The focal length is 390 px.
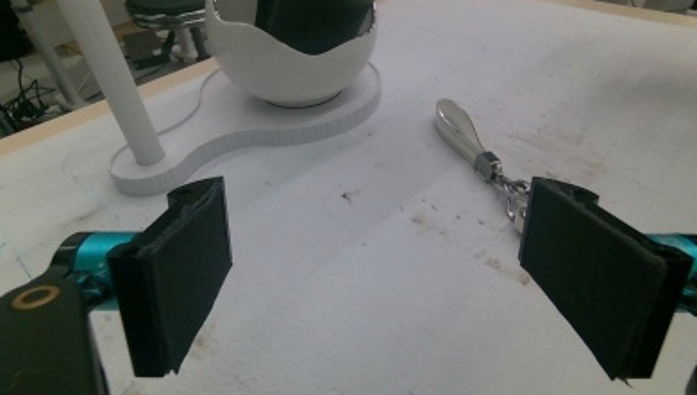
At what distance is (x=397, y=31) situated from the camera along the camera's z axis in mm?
483

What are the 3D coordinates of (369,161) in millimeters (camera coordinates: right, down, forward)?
(15, -27, 290)

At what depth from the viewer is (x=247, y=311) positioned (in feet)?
0.656

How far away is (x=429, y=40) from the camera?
1.501 ft

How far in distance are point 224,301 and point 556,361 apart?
164 millimetres

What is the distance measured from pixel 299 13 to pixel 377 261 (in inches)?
6.59

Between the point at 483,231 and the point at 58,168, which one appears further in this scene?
the point at 58,168

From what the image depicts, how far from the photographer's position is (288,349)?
0.606ft

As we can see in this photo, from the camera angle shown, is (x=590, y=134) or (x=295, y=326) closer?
(x=295, y=326)

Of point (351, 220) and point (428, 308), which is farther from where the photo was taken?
point (351, 220)

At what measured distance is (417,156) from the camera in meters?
0.294

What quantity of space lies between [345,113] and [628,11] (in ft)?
1.492

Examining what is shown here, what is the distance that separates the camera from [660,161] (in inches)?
11.08

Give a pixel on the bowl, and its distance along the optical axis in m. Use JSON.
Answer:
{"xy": [293, 61], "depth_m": 0.268}

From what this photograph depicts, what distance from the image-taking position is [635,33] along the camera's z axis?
45.5cm

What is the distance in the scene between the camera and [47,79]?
5.650 feet

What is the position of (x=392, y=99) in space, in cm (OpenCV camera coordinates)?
(4.0, -9.1, 35.7)

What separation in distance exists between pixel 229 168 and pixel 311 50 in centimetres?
10.5
